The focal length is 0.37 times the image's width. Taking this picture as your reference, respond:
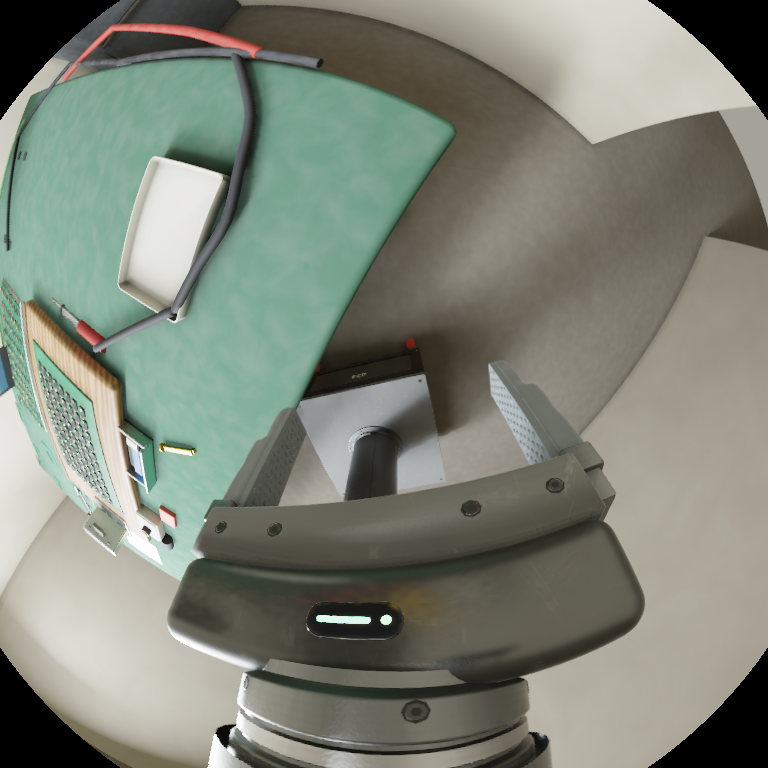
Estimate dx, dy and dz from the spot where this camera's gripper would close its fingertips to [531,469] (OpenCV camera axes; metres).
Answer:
(0.032, 0.012, -0.094)

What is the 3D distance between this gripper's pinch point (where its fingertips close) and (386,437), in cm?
81.6

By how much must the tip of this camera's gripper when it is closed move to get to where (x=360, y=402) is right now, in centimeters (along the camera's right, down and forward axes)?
(-8.1, 5.2, 76.6)

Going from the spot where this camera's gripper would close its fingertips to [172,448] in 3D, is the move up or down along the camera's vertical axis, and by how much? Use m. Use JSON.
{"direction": "down", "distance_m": 0.126}

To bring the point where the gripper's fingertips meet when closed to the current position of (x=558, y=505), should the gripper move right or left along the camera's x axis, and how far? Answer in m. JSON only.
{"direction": "right", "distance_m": 0.034}

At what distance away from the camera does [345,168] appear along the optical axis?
0.848 ft

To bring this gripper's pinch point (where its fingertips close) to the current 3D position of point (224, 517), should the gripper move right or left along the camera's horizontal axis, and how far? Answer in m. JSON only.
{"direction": "left", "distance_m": 0.054}

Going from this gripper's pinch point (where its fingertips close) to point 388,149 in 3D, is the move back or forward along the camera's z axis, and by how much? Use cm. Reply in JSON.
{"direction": "forward", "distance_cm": 9.1}

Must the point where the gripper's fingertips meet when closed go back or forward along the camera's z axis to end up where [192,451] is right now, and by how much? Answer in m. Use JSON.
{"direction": "forward", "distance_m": 0.312}

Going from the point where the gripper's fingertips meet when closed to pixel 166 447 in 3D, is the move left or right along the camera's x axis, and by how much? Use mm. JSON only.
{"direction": "left", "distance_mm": 469}

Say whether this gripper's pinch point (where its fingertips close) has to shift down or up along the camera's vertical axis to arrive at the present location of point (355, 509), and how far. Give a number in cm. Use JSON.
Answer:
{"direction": "down", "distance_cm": 2.2}

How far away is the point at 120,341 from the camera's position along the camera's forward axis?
367 millimetres

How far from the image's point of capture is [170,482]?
544 millimetres

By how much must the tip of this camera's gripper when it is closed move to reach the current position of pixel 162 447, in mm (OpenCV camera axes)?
(-486, 129, 313)

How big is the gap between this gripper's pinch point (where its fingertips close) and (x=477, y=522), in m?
0.105

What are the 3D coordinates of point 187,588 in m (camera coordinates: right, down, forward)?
(-0.051, 0.054, 0.047)

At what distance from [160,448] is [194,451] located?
0.319 feet

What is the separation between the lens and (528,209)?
0.844 m
